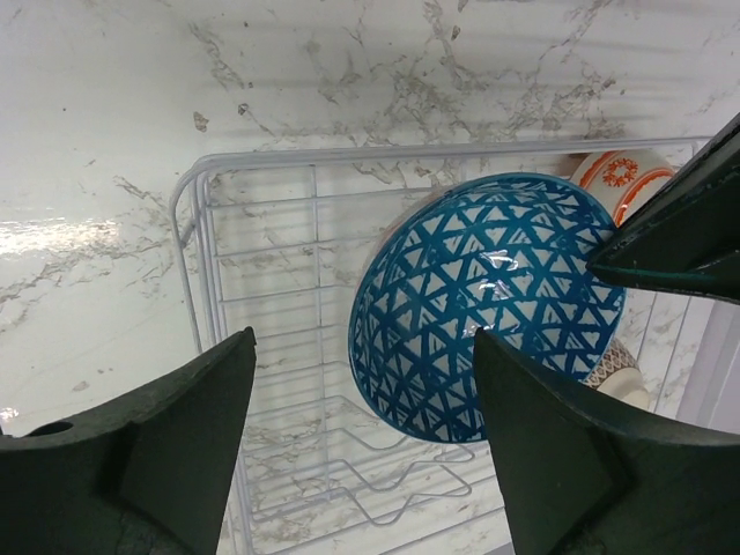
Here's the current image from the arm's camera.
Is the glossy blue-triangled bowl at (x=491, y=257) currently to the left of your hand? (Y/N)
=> N
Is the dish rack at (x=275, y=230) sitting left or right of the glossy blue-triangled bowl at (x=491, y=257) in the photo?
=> left
